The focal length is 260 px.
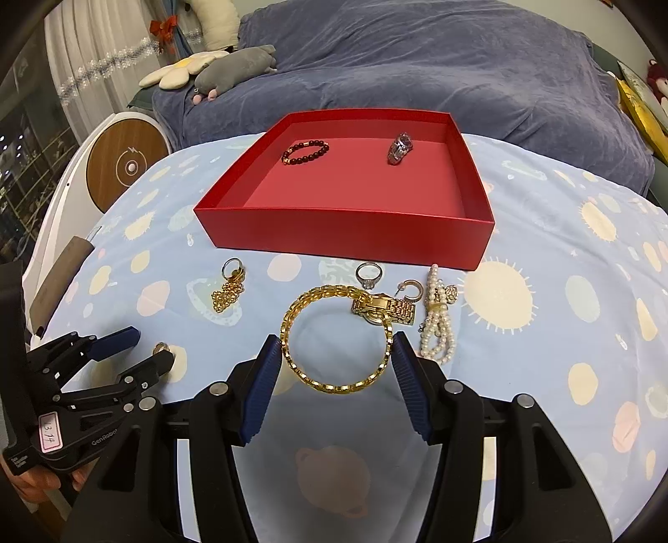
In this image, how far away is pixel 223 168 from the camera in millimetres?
355

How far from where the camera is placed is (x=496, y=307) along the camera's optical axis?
0.523ft

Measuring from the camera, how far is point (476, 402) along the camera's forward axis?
64mm

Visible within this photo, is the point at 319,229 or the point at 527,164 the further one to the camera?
the point at 527,164

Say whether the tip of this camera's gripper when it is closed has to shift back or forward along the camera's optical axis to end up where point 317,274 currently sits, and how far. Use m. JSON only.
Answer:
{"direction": "forward", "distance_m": 0.073}

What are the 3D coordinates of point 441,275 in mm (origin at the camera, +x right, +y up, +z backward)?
(82, -3, -185)

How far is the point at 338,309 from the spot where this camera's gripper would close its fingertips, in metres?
0.052

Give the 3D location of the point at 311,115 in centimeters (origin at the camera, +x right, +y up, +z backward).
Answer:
(-3.4, 23.3, -33.4)

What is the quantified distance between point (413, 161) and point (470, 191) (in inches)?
4.44

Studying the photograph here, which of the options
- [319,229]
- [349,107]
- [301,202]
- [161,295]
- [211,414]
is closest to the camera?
[211,414]

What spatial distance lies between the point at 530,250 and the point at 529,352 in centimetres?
10.0

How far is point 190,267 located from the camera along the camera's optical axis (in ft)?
0.749

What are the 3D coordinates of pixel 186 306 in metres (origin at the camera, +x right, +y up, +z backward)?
(-0.130, -0.031, -0.199)

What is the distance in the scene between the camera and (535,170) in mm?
254

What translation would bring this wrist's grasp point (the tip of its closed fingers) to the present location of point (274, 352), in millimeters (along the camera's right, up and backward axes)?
(-27, 1, 23)

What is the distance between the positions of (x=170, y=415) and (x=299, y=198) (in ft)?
0.796

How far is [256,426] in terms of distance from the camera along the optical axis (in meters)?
0.073

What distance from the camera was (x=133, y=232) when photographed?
0.978ft

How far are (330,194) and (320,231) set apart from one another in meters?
0.092

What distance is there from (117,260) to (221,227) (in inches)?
8.29

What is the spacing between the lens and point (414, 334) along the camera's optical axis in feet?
0.526

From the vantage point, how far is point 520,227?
20.1 centimetres

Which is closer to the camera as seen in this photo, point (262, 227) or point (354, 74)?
point (262, 227)

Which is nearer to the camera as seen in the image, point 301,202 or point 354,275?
point 354,275

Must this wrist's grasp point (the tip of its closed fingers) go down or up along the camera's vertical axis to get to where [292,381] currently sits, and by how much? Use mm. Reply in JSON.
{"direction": "down", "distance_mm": 33}

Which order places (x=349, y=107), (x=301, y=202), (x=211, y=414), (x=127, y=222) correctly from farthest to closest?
(x=349, y=107), (x=127, y=222), (x=301, y=202), (x=211, y=414)

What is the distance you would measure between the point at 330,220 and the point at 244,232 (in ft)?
0.266
